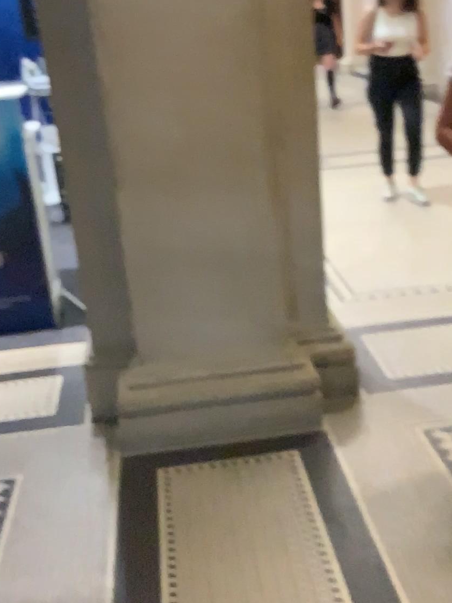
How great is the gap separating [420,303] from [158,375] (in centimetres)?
166

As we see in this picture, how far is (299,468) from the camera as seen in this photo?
2.84 m

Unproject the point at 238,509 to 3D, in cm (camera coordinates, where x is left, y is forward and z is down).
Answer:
(-4, 263, 63)

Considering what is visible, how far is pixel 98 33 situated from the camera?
2784 mm

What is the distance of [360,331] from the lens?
155 inches

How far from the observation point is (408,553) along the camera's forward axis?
233 centimetres

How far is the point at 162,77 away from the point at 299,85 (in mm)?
483

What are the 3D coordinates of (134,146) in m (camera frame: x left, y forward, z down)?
(0.29, 2.78, -0.49)

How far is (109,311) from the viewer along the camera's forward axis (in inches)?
124

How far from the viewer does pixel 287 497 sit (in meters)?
2.68

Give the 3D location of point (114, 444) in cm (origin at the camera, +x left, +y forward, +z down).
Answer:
(39, 305, 50)

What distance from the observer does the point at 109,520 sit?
264cm

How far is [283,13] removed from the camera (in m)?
2.86

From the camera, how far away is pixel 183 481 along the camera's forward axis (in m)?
2.83
